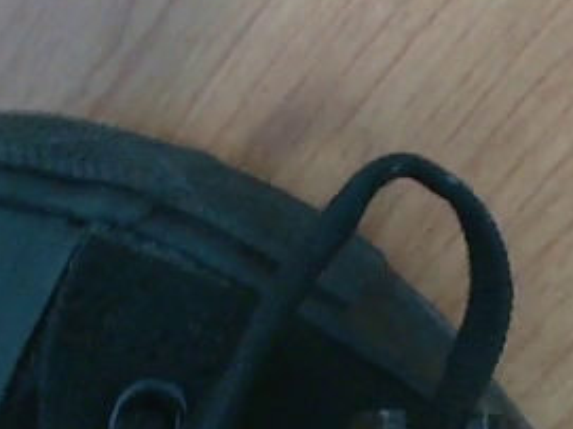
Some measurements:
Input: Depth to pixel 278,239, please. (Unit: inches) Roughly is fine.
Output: 5 inches
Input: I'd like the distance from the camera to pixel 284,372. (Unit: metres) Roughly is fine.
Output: 0.11 metres
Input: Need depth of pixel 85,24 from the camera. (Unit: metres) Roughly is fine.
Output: 0.15 metres
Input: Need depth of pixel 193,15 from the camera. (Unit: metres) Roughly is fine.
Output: 0.14 metres
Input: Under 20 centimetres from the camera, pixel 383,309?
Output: yes
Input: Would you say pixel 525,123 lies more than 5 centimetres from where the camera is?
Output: yes
